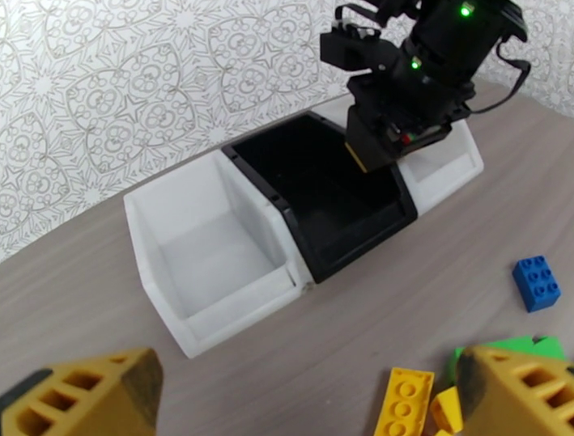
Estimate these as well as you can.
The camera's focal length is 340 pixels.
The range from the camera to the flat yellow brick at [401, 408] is twenty centimetres.
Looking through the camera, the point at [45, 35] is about thirty-four centimetres away.
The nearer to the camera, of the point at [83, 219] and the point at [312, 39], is the point at [83, 219].
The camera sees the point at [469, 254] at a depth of twenty-nine centimetres.
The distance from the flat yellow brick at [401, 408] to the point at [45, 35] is sixty-one centimetres.
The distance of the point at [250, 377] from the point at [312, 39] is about fifty-five centimetres.
